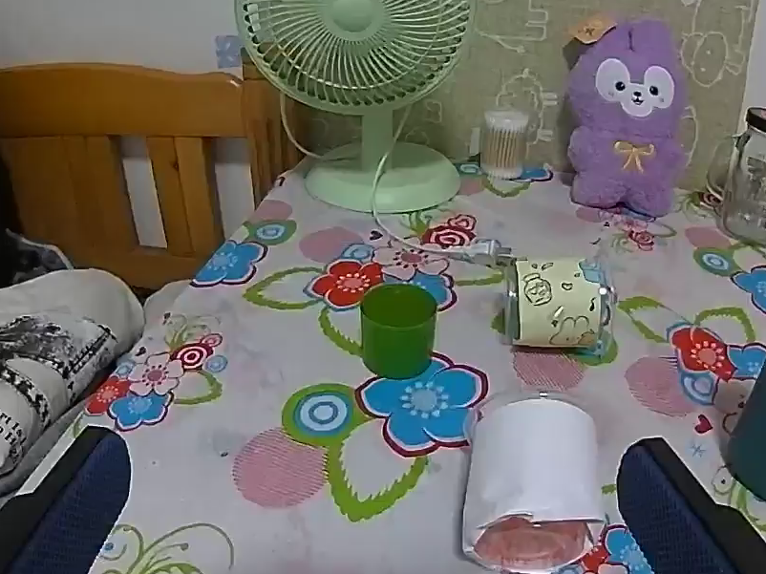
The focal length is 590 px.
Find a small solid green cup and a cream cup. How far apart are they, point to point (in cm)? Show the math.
Small solid green cup: pixel (398, 329), depth ~ 37.4 cm
Cream cup: pixel (556, 303), depth ~ 38.3 cm
Difference in the image plane ~ 10.9 cm
Depth difference = 38.3 - 37.4 = 0.9 cm
Total distance = sqrt(difference in the image plane**2 + depth difference**2) = sqrt(10.9**2 + 0.9**2) = 10.9 cm
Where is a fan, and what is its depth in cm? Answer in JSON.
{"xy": [355, 19], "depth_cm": 47.0}
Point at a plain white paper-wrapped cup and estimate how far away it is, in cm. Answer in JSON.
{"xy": [532, 478], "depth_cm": 24.9}
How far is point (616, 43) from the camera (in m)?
0.587
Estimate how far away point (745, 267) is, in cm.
51.6
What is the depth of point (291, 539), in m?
0.286
